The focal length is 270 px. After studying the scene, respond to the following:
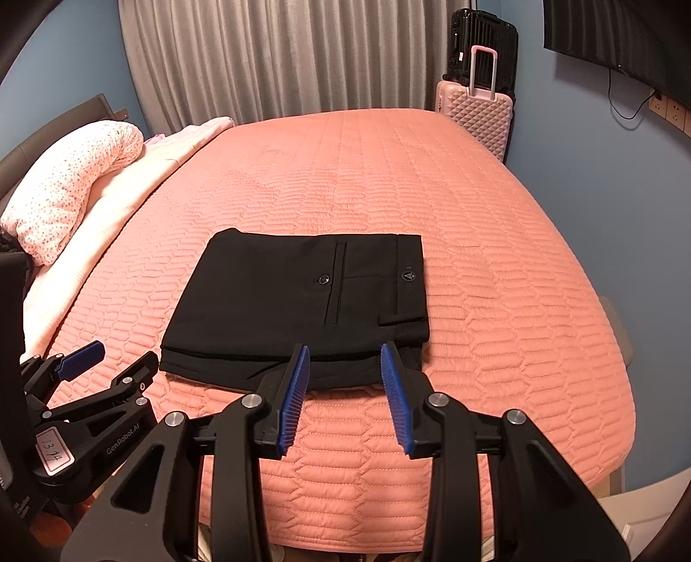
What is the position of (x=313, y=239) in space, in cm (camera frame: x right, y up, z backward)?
(-4.2, 6.0, -37.2)

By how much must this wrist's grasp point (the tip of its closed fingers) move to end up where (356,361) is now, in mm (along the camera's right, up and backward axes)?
(12, -41, -122)

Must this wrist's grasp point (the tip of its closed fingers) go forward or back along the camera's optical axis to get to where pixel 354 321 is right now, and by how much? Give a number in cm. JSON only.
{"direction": "forward", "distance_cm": 14.7}

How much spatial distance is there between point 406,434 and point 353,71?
1690 mm

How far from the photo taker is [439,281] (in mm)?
346

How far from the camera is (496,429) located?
0.07 m

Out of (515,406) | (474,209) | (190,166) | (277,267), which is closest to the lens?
(515,406)

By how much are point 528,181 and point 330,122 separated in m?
1.00

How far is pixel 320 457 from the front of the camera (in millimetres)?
212

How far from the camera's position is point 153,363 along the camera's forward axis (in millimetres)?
144

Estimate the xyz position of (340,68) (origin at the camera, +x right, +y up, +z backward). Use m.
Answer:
(-0.015, 1.213, -1.155)

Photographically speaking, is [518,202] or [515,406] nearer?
[515,406]

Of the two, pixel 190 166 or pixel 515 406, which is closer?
pixel 515 406

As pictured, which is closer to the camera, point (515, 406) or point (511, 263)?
point (515, 406)

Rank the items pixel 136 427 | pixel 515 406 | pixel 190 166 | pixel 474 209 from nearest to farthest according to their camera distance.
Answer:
pixel 136 427 → pixel 515 406 → pixel 474 209 → pixel 190 166

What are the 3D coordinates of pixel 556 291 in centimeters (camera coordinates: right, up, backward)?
(33.2, -1.4, -31.7)

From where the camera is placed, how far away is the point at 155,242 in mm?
473

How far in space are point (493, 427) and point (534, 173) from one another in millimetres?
1383

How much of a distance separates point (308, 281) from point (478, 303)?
222mm

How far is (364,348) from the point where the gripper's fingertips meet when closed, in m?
0.12

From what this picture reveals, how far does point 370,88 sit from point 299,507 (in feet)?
5.67

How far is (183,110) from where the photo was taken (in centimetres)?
128.3

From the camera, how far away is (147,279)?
0.40 m

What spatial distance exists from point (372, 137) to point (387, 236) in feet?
1.85

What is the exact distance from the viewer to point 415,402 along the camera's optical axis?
78 millimetres

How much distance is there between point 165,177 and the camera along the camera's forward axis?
2.309ft

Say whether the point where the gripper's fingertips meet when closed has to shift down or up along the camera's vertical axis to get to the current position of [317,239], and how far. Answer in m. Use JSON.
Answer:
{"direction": "up", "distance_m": 0.096}
